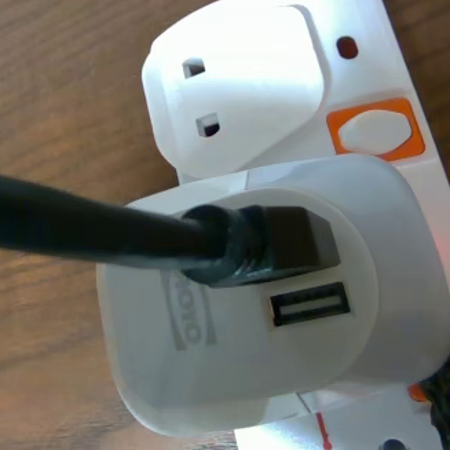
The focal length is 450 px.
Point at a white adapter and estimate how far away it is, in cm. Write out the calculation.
Position in the image: (220, 351)
Opposite edges: (105, 329), (438, 258)
Size in pixels = √((438 - 105)² + (329 - 258)²) = 340 px
Physical size ≈ 6.4 cm
Depth = focal length × physical size / size in pixels = 450 × 6.4 / 340 = 8.5 cm
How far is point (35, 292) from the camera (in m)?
0.168
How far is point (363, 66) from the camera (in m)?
0.111
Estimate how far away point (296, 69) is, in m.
0.110
